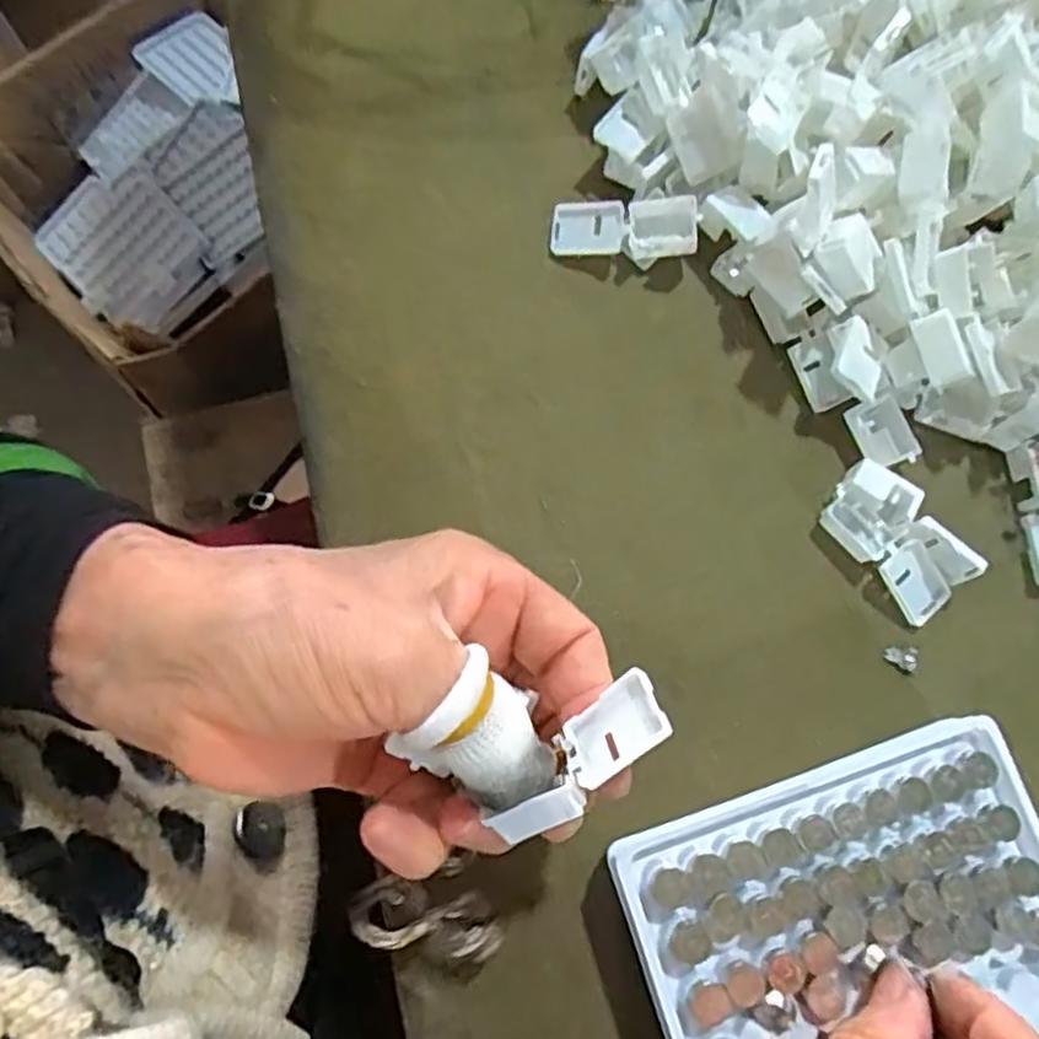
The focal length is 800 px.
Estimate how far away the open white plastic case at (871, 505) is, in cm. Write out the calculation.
Opposite edges: (903, 477), (845, 551)
Real size ≈ 3.4 cm
Size in pixels = √((903 − 845)² + (551 − 477)²) = 94 px
Depth = focal length × real size / size in pixels = 800 × 3.4 / 94 = 28.9 cm
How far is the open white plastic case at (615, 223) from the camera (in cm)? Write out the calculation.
Opposite edges: (550, 234), (697, 225)
Real size ≈ 5.7 cm
Size in pixels = √((697 − 550)² + (234 − 225)²) = 147 px
Depth = focal length × real size / size in pixels = 800 × 5.7 / 147 = 31.0 cm
